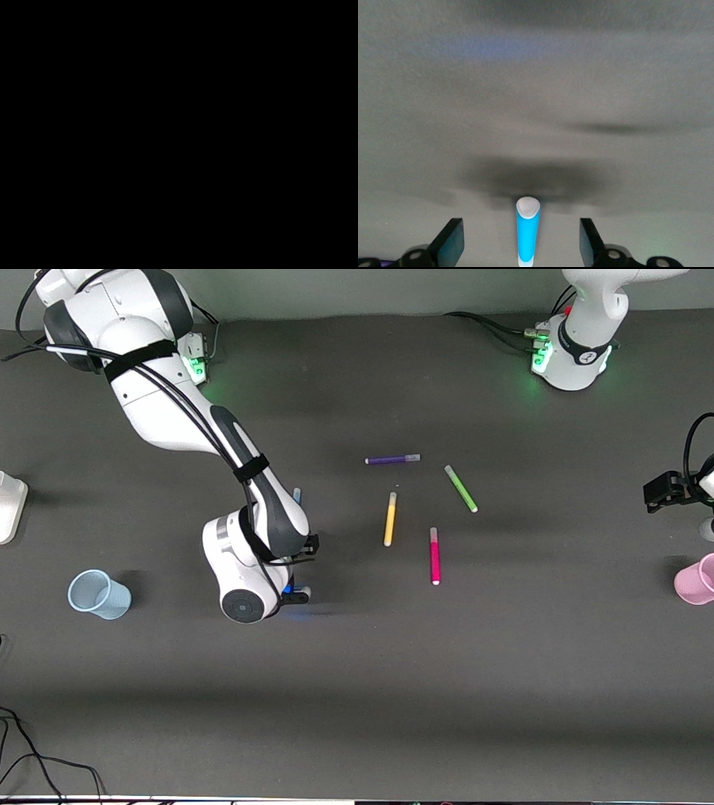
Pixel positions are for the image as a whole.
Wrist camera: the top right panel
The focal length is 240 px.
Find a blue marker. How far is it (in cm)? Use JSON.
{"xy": [527, 234], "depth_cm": 16.7}
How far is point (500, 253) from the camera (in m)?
0.238
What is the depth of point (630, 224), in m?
0.171
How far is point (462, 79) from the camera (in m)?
0.091
